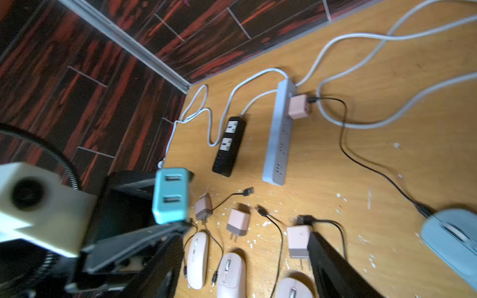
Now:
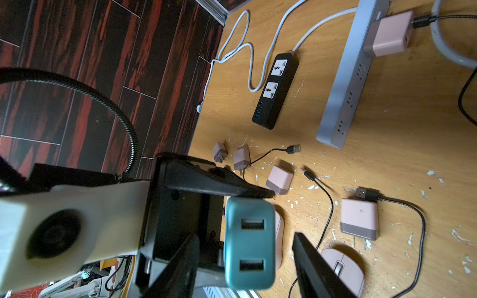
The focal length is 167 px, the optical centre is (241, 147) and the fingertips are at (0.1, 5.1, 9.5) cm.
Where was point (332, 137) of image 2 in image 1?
[273, 176]
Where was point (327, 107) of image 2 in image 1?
[267, 154]
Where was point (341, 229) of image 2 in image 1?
[290, 255]
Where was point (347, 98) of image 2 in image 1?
[279, 147]
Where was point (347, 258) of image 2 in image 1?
[299, 283]
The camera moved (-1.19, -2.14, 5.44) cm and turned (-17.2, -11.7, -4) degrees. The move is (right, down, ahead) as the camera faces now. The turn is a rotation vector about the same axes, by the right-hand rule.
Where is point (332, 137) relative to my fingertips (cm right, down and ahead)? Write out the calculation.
In image 1: (273, 176)
Lens distortion: small
With the camera's turn undone = (273, 176) rotated by (17.2, 11.7, 4) degrees = (310, 129)
Shift in x = 310 - 332 = -22 px
Pixels from centre = 310 - 241 = 69 px
Depth = (focal length * move right - pixels from centre * move ahead) / shift = (167 * (-1.19) - 69 * 5.44) / (-22) = (-198.73 - 375.36) / (-22) = -574.09 / (-22) = 26.1 cm
Right of the camera = (x - centre x) * depth / focal length = (332 - 241) * 26.1 / 167 = 14.2 cm
Down from the camera = (y - centre y) * depth / focal length = (137 - 147) * 26.1 / 167 = -1.6 cm
From the fingertips = (right, down, depth) - fingertips = (14.2, -1.6, 26.1) - (0.1, 5.1, 9.5) = (14.1, -6.7, 16.6) cm
Would the fingertips close on that exact spot? no
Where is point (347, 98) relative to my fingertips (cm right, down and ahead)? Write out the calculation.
In image 1: (279, 147)
Lens distortion: small
With the camera's turn undone = (279, 147) rotated by (17.2, 11.7, 4) degrees = (322, 98)
Shift in x = 322 - 347 = -25 px
Pixels from centre = 322 - 241 = 81 px
Depth = (focal length * move right - pixels from centre * move ahead) / shift = (167 * (-1.19) - 81 * 5.44) / (-25) = (-198.73 - 440.64) / (-25) = -639.37 / (-25) = 25.6 cm
Right of the camera: about 16.3 cm
Down from the camera: about -7.0 cm
From the fingertips = (right, down, depth) - fingertips = (16.3, -7.0, 25.6) - (0.1, 5.1, 9.5) = (16.2, -12.1, 16.1) cm
Would the fingertips close on that exact spot? no
